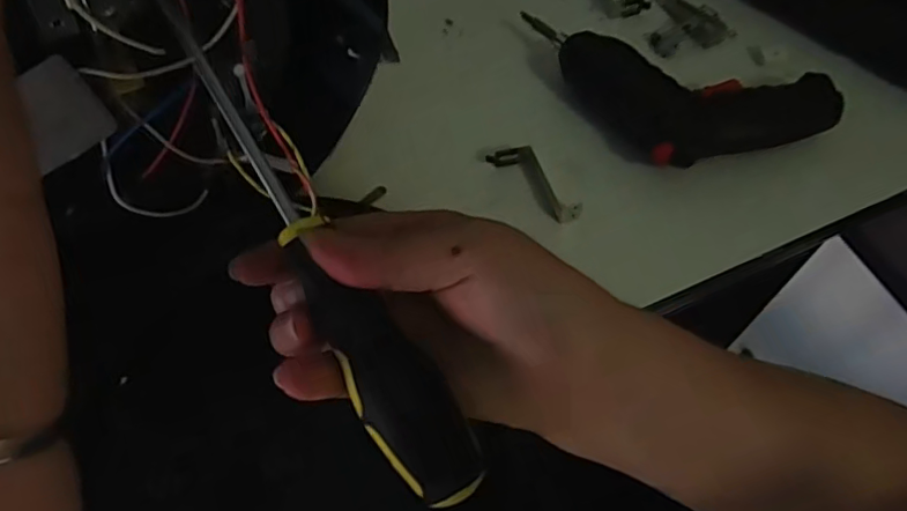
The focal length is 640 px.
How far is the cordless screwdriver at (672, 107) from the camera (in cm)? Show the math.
Edge pixels: (538, 32), (842, 95)
Actual size across the line of sight ~ 20.5 cm
Apparent size = sqrt((842 - 538)**2 + (95 - 32)**2) = 310 px
Distance from the camera = focal length * actual size / apparent size = 640 * 20.5 / 310 = 42.3 cm
